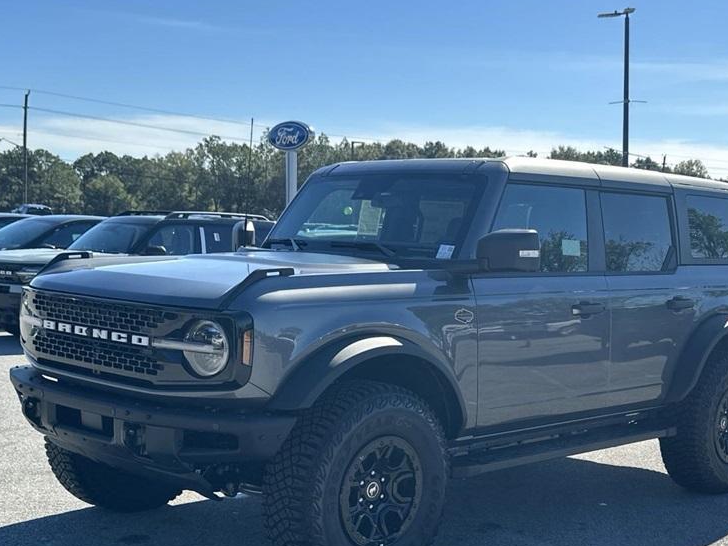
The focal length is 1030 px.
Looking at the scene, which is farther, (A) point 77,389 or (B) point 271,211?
(B) point 271,211

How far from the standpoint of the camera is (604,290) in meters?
5.77

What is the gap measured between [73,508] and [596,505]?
3.09 meters

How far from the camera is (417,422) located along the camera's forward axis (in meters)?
4.63

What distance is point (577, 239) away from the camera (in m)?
5.86

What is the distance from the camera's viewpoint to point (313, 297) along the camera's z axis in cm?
446

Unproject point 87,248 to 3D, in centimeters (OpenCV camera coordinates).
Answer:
(-340, -30, 1285)

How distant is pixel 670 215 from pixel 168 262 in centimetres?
324

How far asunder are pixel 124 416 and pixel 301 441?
2.44 ft

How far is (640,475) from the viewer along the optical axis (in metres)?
7.10

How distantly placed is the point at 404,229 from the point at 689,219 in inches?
87.3

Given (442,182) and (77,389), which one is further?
(442,182)

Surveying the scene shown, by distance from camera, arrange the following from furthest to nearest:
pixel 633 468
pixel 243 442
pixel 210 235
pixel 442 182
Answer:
pixel 210 235, pixel 633 468, pixel 442 182, pixel 243 442

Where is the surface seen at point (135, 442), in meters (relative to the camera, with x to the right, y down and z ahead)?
(-0.96, 0.71, 4.35)

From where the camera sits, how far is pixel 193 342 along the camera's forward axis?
4.29 metres

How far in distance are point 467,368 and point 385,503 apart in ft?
2.63

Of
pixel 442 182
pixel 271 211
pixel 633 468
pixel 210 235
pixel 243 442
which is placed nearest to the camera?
pixel 243 442

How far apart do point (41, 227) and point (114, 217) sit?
1.94m

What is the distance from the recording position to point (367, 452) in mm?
4507

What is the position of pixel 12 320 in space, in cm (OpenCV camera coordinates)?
(-424, 58, 1260)

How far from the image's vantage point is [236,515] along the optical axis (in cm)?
576

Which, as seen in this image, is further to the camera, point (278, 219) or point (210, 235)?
point (210, 235)

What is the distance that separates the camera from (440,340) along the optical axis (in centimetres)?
486
